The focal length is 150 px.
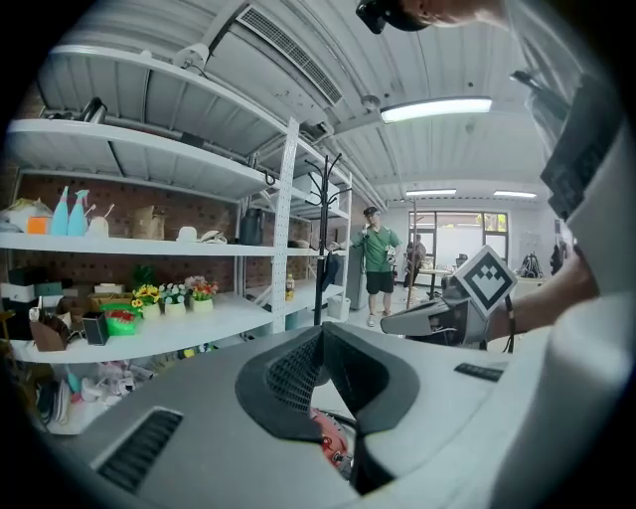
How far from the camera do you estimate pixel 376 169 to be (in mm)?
3061

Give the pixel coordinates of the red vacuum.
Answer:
(327,435)

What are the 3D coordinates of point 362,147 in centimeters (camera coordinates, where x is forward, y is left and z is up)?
(233.5, -75.6, 192.5)

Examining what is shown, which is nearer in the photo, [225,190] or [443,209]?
[225,190]

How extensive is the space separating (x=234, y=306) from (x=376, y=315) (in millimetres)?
2125

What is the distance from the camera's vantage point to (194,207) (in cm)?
96.6

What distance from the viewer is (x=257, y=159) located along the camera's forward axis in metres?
1.291

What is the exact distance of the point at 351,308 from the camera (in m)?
2.560

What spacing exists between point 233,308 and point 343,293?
1.195m

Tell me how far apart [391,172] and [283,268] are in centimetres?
351.4

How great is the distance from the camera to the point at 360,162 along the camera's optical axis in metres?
2.836

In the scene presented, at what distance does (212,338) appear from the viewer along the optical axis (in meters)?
0.595

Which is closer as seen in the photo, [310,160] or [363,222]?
[310,160]

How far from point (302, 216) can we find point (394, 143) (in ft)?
6.722

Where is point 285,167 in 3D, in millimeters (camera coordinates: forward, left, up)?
(910, 231, 578)

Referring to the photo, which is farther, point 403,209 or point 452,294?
point 403,209

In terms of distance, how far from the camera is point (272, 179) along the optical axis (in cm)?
82.2

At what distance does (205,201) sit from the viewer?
1032 mm
